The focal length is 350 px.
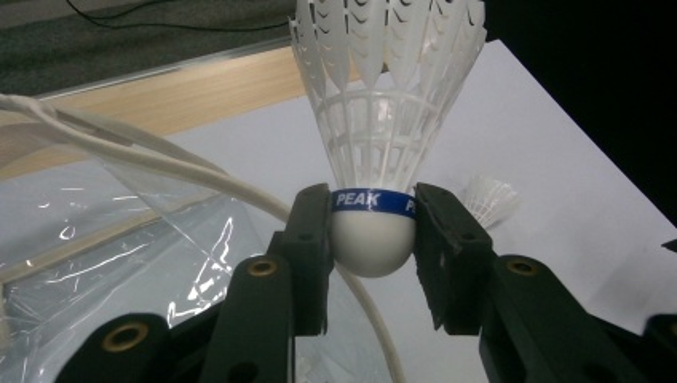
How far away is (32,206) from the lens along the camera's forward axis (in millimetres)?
305

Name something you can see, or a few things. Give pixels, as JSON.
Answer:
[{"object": "blue band", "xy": [372, 201]}]

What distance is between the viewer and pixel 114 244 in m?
0.31

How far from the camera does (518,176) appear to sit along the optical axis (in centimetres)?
46.6

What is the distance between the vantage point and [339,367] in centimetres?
30.7

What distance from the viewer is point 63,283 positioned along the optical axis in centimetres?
28.4

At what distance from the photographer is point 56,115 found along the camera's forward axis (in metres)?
0.17

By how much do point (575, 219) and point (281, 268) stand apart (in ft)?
1.67

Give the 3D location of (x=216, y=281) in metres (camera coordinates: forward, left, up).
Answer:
(0.315, 0.111, -0.083)

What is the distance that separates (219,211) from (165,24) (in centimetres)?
128.2

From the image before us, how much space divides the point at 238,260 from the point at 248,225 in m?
0.04

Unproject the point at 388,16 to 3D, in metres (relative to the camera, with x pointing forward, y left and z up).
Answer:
(0.077, -0.011, 0.039)

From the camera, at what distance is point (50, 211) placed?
306 mm

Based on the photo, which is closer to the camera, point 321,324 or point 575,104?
point 321,324

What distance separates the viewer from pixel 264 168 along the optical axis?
378 millimetres

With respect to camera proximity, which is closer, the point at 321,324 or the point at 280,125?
the point at 321,324

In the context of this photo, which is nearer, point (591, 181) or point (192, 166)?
point (192, 166)

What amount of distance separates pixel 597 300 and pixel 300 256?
475 millimetres
